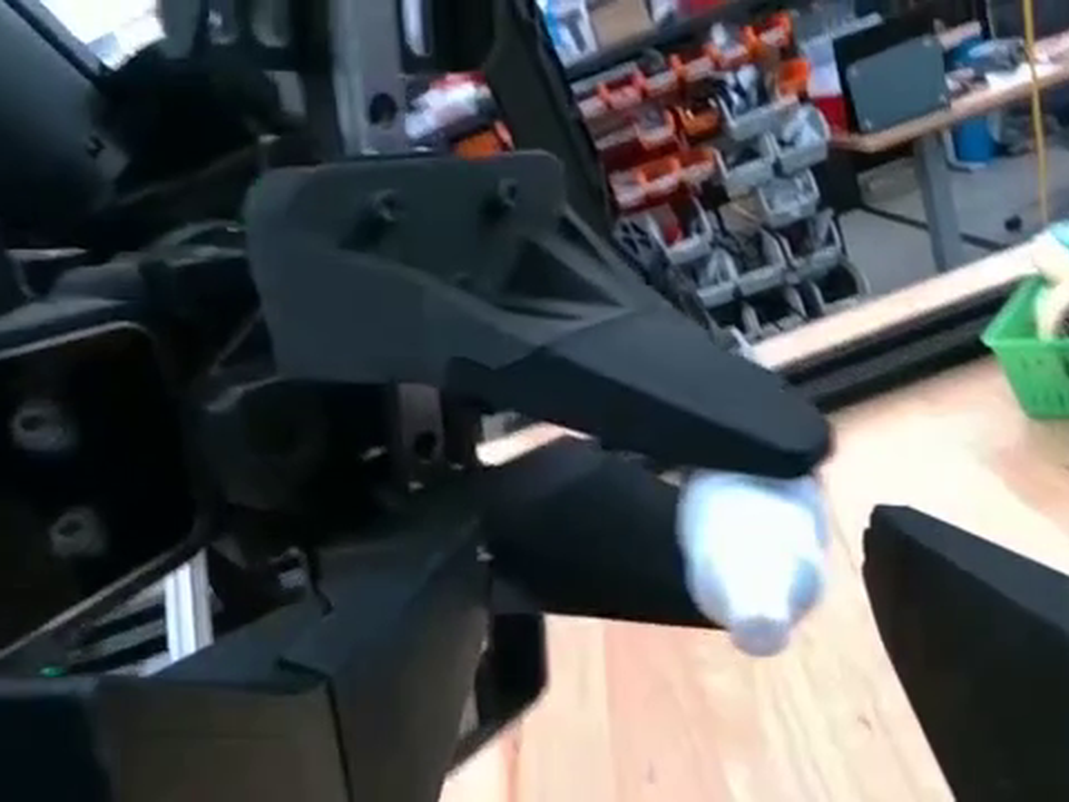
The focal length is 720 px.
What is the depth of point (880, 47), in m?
1.817
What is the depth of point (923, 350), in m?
0.522
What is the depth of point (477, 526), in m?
0.097
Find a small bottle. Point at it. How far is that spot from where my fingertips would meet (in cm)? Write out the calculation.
Where the fingertips would meet: at (674, 527), depth: about 10.9 cm
Small bottle: at (751, 520), depth: about 7.6 cm
Forward = object depth - fingertip depth = 7.6 - 10.9 = -3.3 cm
Right of the fingertips: about 0.5 cm
Down from the fingertips: about -0.6 cm
Distance = sqrt(forward^2 + right^2 + down^2) = sqrt((-3.3)^2 + 0.5^2 + (-0.6)^2) = 3.4 cm
